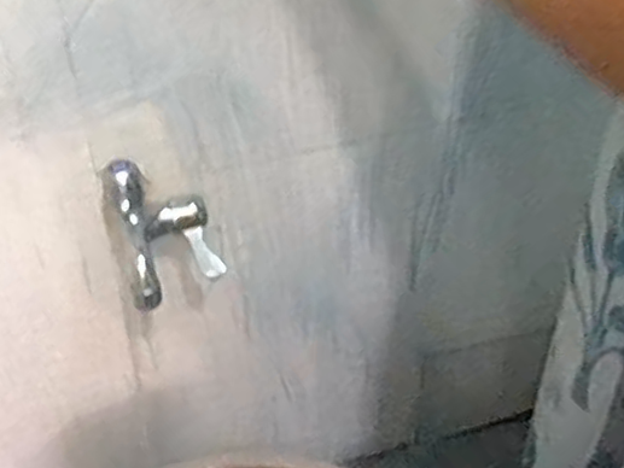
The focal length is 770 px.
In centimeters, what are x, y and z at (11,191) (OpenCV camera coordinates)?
(-22.9, -3.3, 56.2)

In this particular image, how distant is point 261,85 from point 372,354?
345mm

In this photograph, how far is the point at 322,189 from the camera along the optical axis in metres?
0.668

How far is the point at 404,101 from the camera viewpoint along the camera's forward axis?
25.45 inches

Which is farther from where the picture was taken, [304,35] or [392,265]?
[392,265]

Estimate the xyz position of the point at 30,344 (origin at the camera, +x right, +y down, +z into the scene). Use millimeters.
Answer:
(-250, 99, 656)

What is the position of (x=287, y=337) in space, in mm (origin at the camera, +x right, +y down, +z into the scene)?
(-26, 100, 760)

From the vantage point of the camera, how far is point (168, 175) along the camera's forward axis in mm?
605

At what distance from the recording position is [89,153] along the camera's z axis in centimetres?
57.1

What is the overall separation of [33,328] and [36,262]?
76 millimetres

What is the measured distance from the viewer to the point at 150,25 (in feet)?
1.738

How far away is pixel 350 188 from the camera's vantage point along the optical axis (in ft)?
2.230

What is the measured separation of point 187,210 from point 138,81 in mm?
101

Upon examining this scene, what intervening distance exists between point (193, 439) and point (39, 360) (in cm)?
19.3

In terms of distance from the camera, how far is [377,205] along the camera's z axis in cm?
70.4

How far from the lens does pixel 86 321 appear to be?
2.155ft

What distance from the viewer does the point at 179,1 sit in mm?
526

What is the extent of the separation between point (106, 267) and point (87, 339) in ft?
0.266

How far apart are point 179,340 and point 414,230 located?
23.8 cm
